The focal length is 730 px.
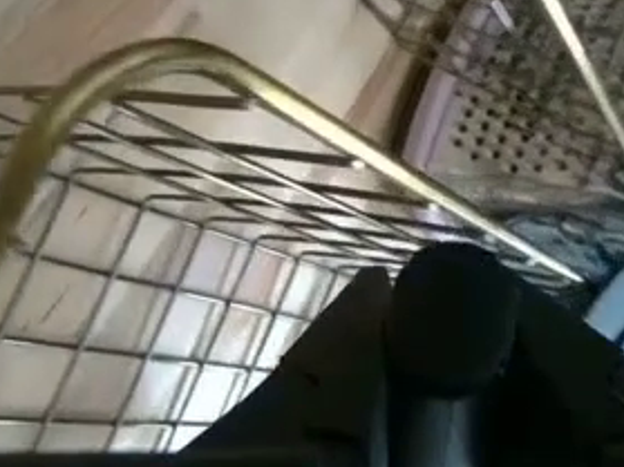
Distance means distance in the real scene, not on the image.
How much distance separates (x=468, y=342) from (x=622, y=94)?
0.786 feet

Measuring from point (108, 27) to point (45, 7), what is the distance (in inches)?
0.78

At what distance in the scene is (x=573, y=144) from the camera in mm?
285

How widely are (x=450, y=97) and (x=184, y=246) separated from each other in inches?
5.44

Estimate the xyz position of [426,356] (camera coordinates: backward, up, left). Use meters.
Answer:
(-0.077, -0.013, -0.012)

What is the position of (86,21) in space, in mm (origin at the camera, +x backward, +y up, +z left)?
(-210, 62, 65)

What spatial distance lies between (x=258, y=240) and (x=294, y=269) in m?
0.028

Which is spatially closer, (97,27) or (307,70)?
(97,27)

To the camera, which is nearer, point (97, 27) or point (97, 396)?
point (97, 27)

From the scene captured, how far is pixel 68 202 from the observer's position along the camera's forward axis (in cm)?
22.5

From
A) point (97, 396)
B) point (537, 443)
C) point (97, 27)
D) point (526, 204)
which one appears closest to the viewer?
point (537, 443)

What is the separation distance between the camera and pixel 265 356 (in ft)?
1.019

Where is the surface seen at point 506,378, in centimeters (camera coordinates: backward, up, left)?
(-7.8, -1.6, -2.1)

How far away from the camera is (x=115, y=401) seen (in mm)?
260

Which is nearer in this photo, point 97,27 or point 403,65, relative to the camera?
point 97,27

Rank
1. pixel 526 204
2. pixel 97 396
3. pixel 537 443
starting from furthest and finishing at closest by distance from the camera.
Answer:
1. pixel 526 204
2. pixel 97 396
3. pixel 537 443

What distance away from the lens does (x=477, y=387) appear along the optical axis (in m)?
0.076

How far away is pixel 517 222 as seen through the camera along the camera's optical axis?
0.316 m

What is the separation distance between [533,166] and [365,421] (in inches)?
9.83

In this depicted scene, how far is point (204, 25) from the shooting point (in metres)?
0.239

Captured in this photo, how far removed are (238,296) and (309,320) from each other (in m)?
0.047

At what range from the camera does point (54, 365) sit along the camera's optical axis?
0.238 metres

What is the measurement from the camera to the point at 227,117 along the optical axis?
0.257 meters
